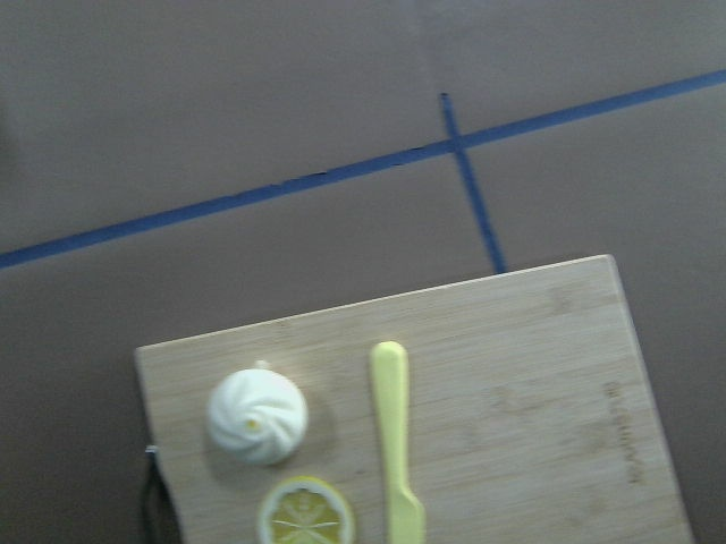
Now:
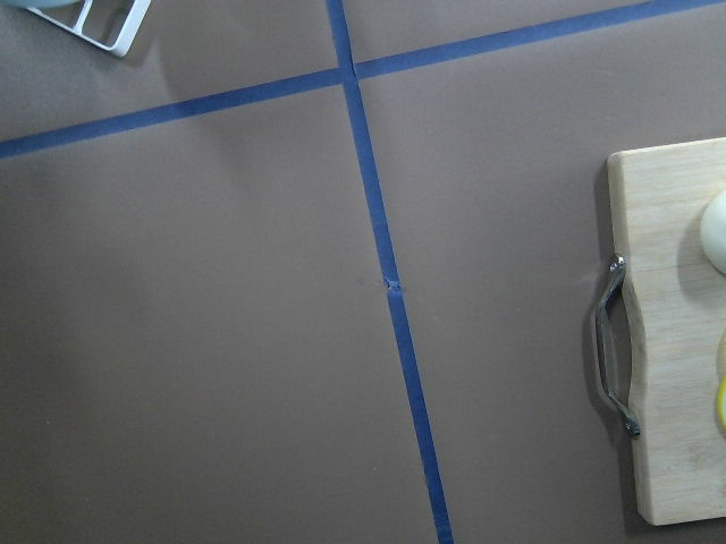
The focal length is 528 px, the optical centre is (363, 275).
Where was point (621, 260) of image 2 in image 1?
[150, 449]
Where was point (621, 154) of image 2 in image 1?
[139, 350]
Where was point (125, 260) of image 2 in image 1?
out of view
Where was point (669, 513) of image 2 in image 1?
out of view
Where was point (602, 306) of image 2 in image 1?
[150, 495]
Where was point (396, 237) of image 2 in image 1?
out of view
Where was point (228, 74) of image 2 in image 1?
out of view
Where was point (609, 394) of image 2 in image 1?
out of view
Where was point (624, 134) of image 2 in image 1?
[157, 328]
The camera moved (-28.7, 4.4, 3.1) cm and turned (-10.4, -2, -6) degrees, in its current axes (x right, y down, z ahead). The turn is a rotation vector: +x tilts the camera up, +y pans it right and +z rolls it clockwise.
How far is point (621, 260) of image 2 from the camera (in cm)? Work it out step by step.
Same point in image 1: (150, 449)
Lens distortion: small
Without the rotation = (150, 449) rotated by (10.4, 2, 6) degrees = (167, 326)
Disparity in x = 167 - 621 = -454 px
Pixels from centre = 167 - 363 = -196 px
Depth = (focal length × move right - pixels from centre × move ahead) / disparity = (528 × (-28.7) - (-196) × 3.1) / (-454) = (-15153.6 - (-607.6)) / (-454) = -14546 / (-454) = 32.0 cm
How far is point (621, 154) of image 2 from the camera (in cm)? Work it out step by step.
Same point in image 1: (139, 350)
Lens distortion: small
Without the rotation = (139, 350) rotated by (10.4, 2, 6) degrees = (160, 231)
Disparity in x = 160 - 621 = -461 px
Pixels from centre = 160 - 363 = -203 px
Depth = (focal length × move right - pixels from centre × move ahead) / disparity = (528 × (-28.7) - (-203) × 3.1) / (-461) = (-15153.6 - (-629.3)) / (-461) = -14524.3 / (-461) = 31.5 cm
